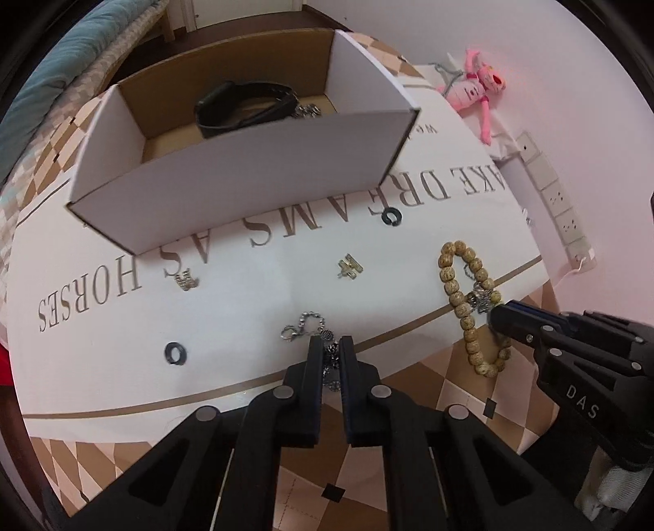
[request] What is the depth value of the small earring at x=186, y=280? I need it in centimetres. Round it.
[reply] 13 cm.
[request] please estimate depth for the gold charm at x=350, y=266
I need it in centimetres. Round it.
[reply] 15 cm.
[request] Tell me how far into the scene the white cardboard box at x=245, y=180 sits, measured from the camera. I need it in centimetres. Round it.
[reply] 11 cm.
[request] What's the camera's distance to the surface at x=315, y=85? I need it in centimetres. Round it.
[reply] 17 cm.
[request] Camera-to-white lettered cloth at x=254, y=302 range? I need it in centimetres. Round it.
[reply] 13 cm.
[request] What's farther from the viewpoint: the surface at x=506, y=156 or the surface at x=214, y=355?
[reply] The surface at x=506, y=156.
